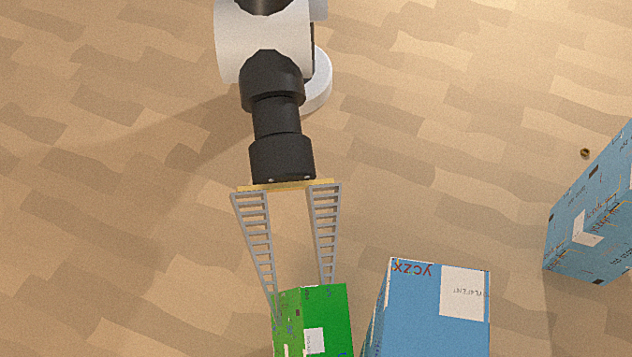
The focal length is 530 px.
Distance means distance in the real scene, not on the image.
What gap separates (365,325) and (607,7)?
1.957ft

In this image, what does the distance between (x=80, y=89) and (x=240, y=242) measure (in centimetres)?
33.8

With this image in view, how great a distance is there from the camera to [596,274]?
22.70 inches

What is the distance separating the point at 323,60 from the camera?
71.3cm

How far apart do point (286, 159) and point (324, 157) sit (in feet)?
0.666

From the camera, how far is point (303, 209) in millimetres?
647

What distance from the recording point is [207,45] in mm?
777

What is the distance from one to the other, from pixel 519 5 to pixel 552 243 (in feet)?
1.287

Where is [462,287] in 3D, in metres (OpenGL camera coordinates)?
(0.080, -0.059, -0.290)

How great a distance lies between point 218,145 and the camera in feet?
2.275

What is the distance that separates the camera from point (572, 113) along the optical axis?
27.85 inches

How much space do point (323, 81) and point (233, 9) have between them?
0.212 m

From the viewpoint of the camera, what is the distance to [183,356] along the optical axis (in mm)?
565

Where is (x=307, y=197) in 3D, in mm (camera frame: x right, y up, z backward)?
(-8, -19, -513)

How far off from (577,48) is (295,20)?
1.527 feet

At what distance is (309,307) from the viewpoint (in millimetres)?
404

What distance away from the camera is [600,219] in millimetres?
485

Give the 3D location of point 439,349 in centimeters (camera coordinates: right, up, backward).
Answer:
(6.4, -8.8, -27.5)
